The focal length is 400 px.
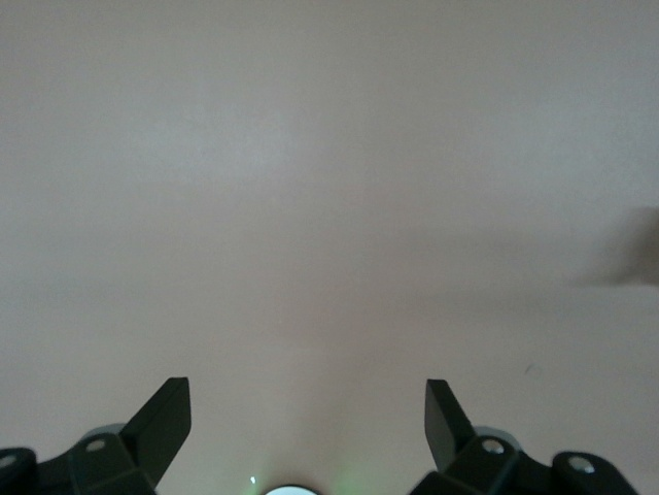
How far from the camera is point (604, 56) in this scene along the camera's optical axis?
56.4 cm

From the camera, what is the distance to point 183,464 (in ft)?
2.38

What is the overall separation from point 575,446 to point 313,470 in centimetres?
44.8

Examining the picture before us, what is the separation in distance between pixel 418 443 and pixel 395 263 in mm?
319

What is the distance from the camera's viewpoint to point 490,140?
0.59 m

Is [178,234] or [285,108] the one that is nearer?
[285,108]

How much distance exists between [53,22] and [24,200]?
0.29m

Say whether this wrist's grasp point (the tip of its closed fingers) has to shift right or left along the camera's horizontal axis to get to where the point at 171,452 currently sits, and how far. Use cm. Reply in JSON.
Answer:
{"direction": "left", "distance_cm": 4.4}

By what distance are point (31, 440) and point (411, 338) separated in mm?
728

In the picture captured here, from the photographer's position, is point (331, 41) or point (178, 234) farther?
point (178, 234)

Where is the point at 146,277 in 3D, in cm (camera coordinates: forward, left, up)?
(67.1, 31.4, -4.4)

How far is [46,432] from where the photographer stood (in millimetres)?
735

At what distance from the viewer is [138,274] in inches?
26.42

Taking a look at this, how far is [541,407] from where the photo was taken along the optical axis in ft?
2.16

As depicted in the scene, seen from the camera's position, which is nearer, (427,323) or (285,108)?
(285,108)

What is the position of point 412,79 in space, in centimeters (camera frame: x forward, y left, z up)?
(58.9, -11.8, 25.5)

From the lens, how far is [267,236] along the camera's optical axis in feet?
2.11

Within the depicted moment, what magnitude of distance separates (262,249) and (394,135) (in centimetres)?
27.3

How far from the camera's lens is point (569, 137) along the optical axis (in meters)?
0.59

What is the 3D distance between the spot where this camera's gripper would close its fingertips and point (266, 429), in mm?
602

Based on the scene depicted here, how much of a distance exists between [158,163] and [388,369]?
0.51m

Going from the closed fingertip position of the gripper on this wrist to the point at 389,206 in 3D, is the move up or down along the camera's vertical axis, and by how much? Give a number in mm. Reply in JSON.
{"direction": "up", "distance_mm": 132}

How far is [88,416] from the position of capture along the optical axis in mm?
723

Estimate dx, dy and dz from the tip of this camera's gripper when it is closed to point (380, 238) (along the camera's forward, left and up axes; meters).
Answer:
(0.467, -0.086, 0.083)

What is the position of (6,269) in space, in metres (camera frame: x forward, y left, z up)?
(0.686, 0.566, -0.031)
